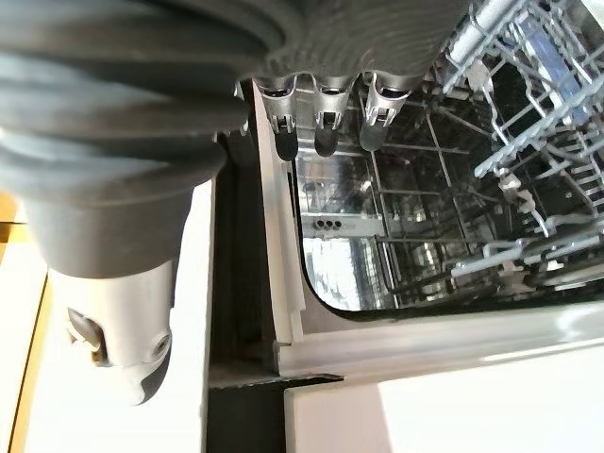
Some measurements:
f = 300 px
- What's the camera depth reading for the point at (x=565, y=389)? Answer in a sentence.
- Its depth is about 0.105m.
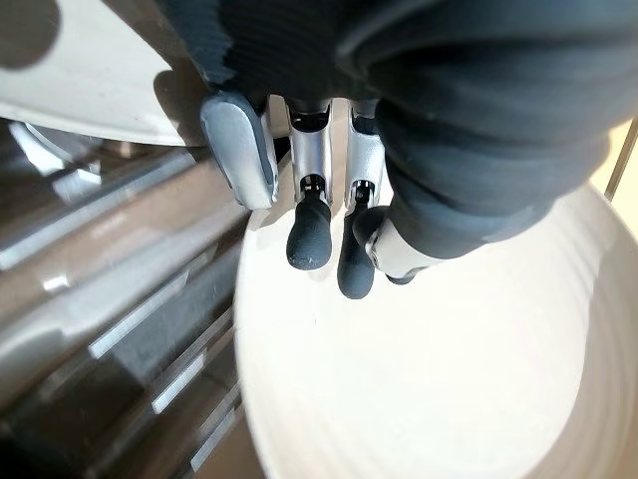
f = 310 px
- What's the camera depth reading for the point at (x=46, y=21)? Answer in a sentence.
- Its depth is about 0.087m.
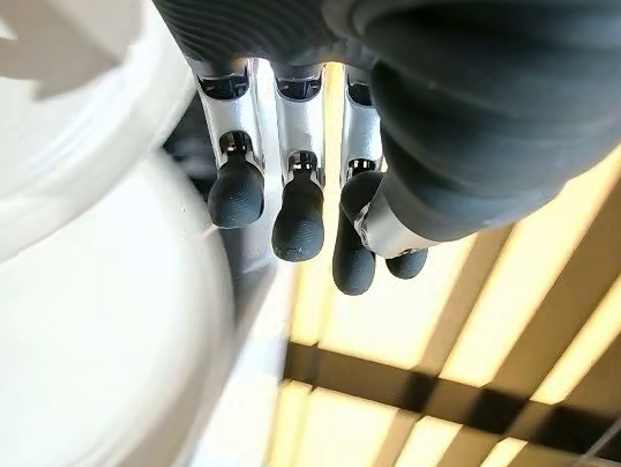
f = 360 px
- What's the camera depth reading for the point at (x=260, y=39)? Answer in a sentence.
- Its depth is about 0.091m.
